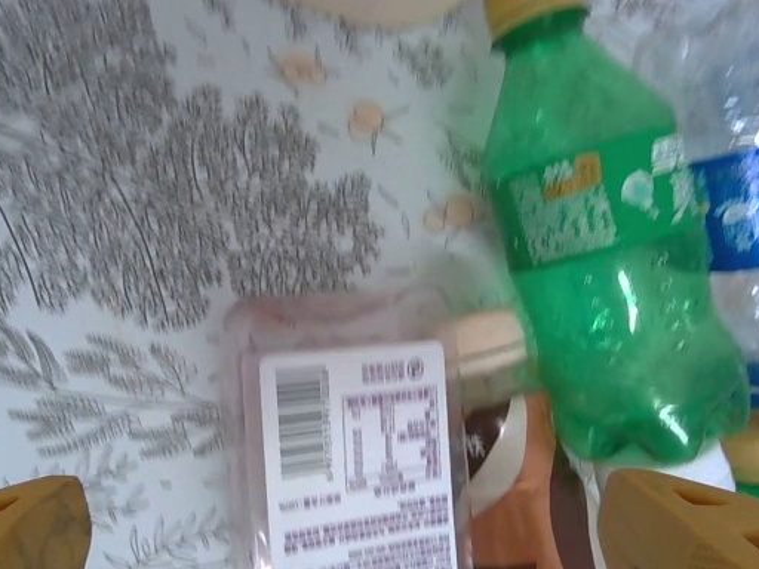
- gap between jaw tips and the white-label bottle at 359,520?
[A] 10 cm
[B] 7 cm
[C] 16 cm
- B
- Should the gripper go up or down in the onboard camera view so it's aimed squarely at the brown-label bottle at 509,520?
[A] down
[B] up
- A
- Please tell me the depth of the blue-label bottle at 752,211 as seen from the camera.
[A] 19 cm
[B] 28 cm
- A
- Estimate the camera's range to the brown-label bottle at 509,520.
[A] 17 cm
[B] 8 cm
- A
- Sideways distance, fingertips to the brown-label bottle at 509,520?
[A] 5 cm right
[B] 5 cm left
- A
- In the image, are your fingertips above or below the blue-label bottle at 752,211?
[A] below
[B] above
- A
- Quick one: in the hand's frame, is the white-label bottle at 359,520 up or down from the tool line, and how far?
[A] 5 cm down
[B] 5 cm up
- A
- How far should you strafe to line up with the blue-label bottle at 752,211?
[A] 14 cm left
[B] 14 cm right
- B
